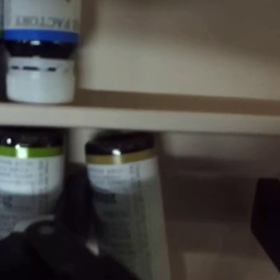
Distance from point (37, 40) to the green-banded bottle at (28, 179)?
About 1.7 in apart.
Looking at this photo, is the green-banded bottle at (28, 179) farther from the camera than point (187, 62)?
no
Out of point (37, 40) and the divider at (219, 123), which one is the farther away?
Farther: the divider at (219, 123)
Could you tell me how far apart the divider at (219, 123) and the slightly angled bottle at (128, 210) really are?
Looks like 1.6 in.
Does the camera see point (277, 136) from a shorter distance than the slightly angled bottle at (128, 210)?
no
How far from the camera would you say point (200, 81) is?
Roughly 6.5 in from the viewpoint.
